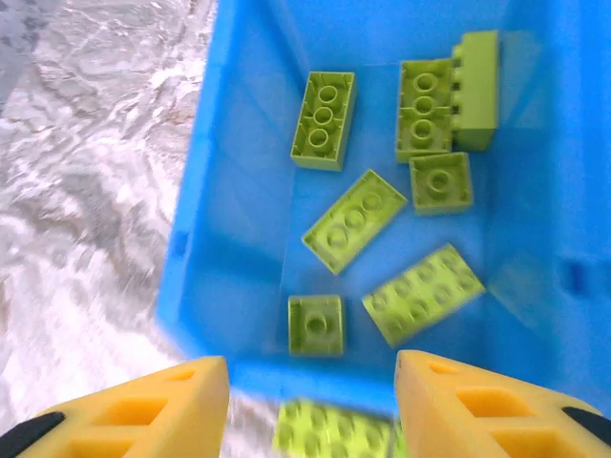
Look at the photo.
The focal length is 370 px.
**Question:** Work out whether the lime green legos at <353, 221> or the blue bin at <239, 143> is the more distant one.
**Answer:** The lime green legos

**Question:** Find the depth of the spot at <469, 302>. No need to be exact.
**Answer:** 22 cm

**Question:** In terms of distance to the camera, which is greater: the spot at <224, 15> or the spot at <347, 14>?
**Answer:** The spot at <347, 14>

